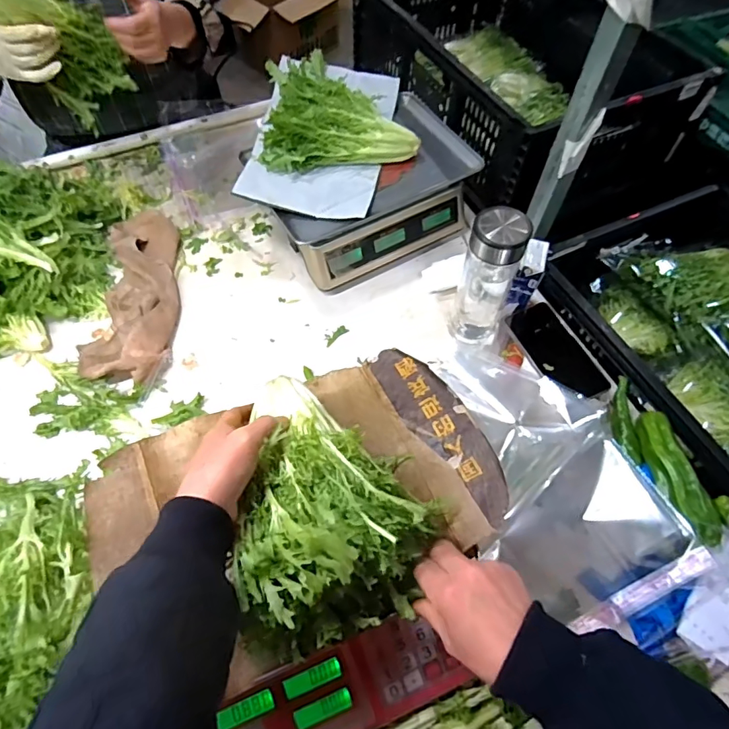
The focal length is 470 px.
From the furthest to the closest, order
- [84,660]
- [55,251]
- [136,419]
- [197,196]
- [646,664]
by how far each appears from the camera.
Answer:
[197,196] > [55,251] > [136,419] > [646,664] > [84,660]

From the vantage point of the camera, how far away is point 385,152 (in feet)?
2.403

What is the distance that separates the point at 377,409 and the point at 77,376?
1.487 ft

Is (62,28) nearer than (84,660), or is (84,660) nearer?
(84,660)

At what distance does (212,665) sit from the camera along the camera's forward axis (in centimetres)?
31.0

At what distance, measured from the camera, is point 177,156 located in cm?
95.0

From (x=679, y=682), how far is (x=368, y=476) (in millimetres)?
261

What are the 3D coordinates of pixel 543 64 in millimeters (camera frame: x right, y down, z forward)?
(406, -680, 1071)

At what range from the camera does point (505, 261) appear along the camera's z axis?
0.567 meters

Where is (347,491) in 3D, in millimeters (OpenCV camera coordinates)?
(-14, 106, 393)

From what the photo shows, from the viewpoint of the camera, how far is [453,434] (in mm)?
494

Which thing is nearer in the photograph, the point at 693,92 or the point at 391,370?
the point at 391,370

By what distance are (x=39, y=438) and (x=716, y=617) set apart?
0.846 meters

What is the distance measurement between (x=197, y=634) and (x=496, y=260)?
478 mm

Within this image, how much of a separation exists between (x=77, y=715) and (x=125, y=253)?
26.97 inches

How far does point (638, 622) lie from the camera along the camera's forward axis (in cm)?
51.8

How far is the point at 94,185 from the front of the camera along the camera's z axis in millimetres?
898

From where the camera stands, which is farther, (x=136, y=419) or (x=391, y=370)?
(x=136, y=419)

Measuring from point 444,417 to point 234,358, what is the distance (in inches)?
13.74

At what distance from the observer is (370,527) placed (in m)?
0.382

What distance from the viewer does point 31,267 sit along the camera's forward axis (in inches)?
28.00

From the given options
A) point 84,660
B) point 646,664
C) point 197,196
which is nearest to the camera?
point 84,660

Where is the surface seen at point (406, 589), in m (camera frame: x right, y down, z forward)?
(0.037, 0.200, 0.421)
